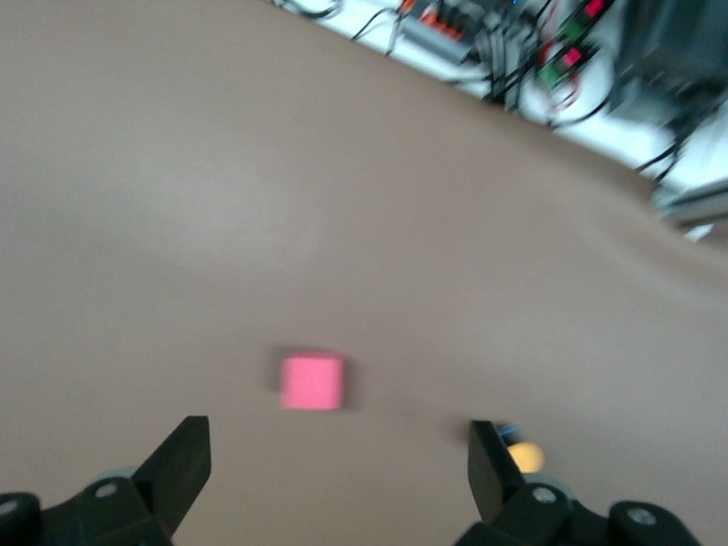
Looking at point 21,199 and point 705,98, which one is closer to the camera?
point 705,98

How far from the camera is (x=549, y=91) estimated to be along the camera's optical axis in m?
0.587

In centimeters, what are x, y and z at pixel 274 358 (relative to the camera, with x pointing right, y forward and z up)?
(-12.1, 57.6, -10.6)

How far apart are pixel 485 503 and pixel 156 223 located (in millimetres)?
569

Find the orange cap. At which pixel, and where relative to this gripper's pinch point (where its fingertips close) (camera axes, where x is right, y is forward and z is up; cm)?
[526, 457], offset (19.0, 33.2, -14.1)

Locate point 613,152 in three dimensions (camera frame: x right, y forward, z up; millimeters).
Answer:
(327, 581, 166)

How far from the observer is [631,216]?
578 millimetres

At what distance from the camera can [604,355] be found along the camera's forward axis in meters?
0.574

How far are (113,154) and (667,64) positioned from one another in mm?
680

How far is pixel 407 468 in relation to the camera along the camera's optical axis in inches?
22.48

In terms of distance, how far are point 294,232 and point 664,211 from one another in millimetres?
481

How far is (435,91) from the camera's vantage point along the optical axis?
0.586 meters

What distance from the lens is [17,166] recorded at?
0.585 metres

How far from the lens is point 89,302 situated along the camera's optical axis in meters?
0.579

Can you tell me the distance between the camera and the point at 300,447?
572 mm

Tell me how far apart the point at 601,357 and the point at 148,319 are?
59.7 centimetres
